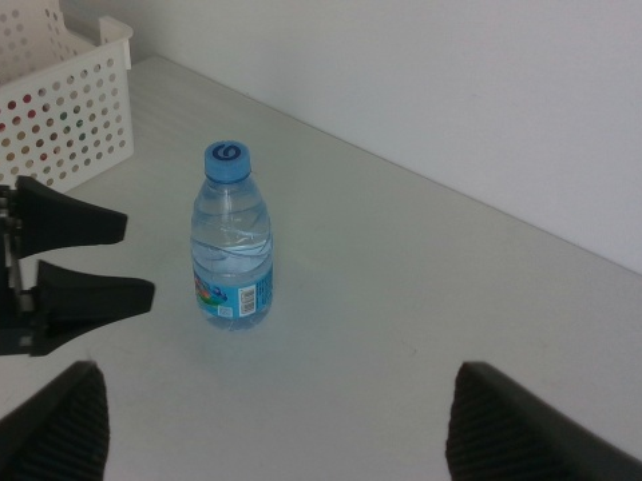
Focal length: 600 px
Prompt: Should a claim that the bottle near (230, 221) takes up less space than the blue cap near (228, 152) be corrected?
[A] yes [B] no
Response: [A]

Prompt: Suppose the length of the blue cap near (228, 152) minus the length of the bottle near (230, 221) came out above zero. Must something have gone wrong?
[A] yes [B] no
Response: [A]

